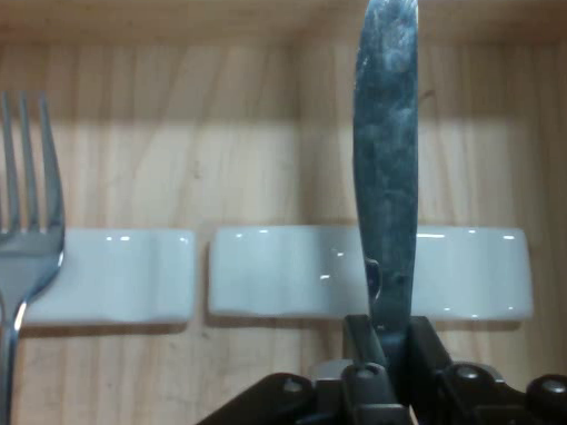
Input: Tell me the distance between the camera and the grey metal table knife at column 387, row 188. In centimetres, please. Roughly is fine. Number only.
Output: 17
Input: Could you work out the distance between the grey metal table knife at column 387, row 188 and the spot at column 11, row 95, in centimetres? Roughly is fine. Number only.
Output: 16
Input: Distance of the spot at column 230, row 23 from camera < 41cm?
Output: Yes
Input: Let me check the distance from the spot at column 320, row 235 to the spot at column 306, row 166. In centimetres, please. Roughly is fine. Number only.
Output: 3
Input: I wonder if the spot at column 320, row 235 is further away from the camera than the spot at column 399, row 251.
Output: Yes
